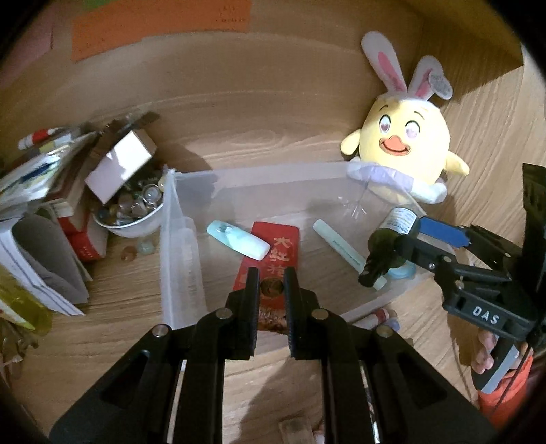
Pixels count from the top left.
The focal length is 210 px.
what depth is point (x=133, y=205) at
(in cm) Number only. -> 17.0
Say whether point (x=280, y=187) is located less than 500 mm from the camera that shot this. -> yes
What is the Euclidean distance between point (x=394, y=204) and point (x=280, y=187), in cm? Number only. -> 14.9
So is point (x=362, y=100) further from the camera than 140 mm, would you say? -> yes
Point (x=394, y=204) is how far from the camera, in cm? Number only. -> 23.7
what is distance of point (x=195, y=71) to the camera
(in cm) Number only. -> 18.1
